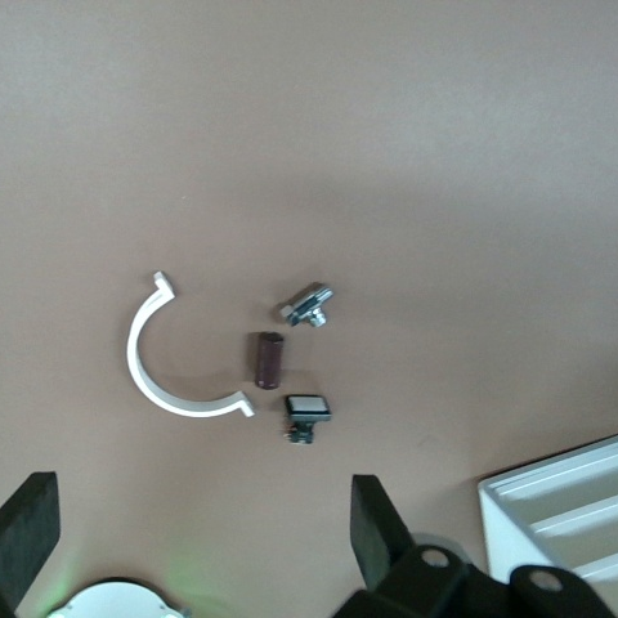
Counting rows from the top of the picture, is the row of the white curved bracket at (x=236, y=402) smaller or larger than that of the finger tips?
The row number is smaller for the white curved bracket at (x=236, y=402).
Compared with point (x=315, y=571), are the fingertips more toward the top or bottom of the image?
The fingertips are nearer the top of the image than point (x=315, y=571).
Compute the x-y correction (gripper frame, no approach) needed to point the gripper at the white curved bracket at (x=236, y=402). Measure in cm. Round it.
Shift 1 cm to the right and 8 cm down.
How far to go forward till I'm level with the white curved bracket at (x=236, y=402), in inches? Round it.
Estimated 16 in.
